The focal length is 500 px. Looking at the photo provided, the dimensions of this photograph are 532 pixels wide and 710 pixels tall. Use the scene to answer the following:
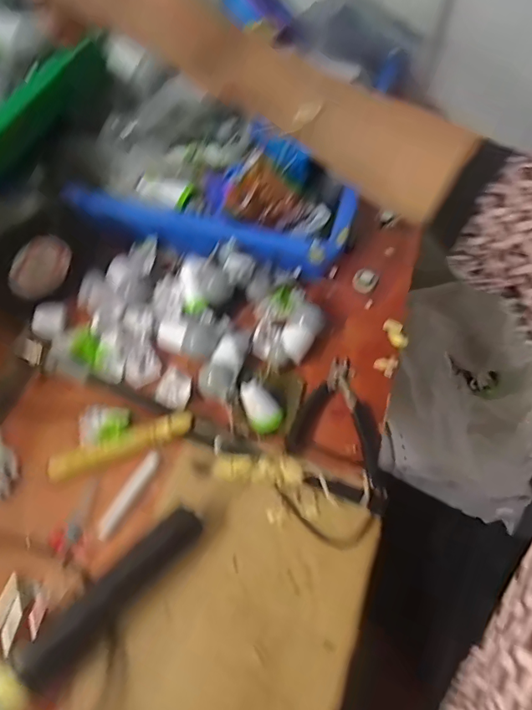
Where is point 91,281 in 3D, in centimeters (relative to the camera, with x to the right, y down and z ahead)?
(-19.2, -8.1, 54.8)

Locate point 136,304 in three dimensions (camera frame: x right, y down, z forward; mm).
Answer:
(-137, -54, 527)

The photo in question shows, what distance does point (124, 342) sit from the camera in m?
0.514

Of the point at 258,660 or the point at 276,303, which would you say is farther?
the point at 276,303

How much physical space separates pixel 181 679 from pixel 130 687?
0.040 metres

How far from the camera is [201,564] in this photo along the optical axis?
41.5 centimetres

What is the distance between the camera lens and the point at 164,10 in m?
0.301

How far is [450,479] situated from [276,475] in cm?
38.5

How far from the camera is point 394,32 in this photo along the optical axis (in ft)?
1.862

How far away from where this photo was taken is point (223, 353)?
492mm

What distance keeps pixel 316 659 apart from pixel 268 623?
1.77 inches

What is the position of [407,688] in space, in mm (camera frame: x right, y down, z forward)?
(236, 554, 827)

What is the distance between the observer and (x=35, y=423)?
0.475 metres

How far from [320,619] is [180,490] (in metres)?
0.158

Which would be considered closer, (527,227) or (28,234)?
(527,227)

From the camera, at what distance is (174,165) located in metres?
0.579

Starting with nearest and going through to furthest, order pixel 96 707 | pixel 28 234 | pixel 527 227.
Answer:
pixel 527 227 → pixel 96 707 → pixel 28 234

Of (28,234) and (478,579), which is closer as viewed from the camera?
(28,234)

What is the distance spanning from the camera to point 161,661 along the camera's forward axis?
384mm

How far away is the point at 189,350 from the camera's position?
0.508 metres

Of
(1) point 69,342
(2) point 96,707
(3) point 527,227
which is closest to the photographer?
(3) point 527,227

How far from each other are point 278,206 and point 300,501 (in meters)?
0.284

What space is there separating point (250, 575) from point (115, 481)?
14.9 centimetres
